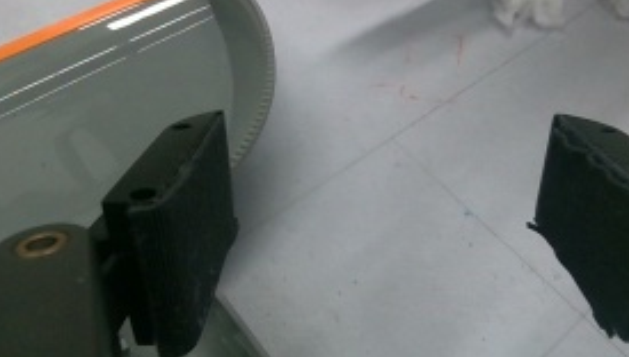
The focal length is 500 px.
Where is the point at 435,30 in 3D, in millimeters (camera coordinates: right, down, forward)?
(56, -68, 226)

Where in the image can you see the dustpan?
(44,115)

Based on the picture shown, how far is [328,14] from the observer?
23.6 centimetres

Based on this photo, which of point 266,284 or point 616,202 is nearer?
point 616,202

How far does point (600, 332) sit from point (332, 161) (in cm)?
10.7

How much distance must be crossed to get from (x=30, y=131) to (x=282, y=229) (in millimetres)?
110

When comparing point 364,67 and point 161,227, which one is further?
point 364,67

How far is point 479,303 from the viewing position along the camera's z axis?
6.07 inches

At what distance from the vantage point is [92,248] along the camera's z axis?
78 millimetres

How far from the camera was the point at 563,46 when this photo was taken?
21.6 cm

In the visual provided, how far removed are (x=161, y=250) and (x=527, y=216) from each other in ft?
0.44

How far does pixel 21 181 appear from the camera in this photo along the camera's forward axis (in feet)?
0.63

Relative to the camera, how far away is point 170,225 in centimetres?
7.8

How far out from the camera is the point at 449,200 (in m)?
0.18

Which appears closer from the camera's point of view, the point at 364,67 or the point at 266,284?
the point at 266,284

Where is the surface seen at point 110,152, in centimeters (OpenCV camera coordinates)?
(-7.7, -1.0, 19.6)

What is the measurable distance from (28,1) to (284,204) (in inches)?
6.79

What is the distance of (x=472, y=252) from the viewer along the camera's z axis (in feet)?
0.54
